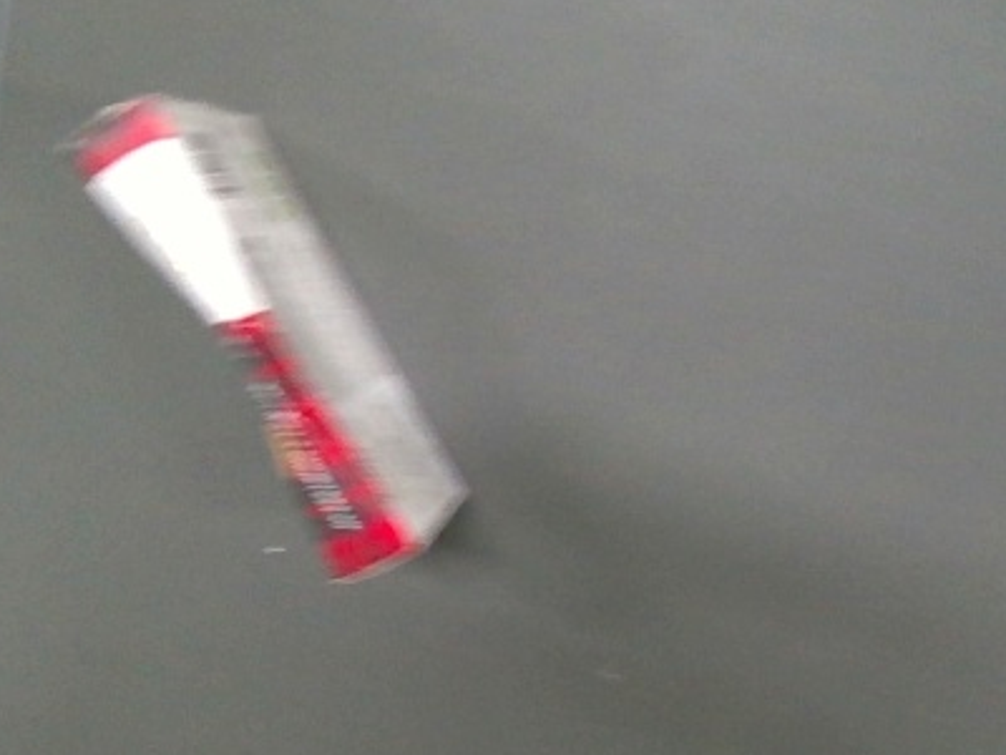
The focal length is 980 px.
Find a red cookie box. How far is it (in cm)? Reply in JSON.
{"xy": [270, 363], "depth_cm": 40.4}
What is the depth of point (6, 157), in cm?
48.4
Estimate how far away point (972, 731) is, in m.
0.56
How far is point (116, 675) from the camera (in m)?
0.57
